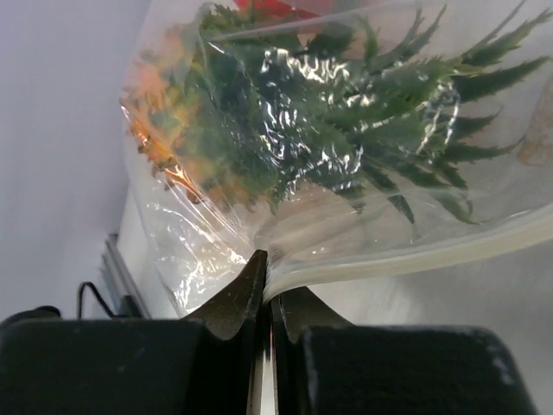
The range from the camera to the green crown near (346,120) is 5.2 inches.
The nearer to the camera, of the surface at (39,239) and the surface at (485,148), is the surface at (485,148).
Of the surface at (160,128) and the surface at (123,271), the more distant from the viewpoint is the surface at (123,271).
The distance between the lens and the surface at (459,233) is 5.0 inches.
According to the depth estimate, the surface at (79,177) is 22.8 inches from the camera.
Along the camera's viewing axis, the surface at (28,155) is 21.0 inches out.
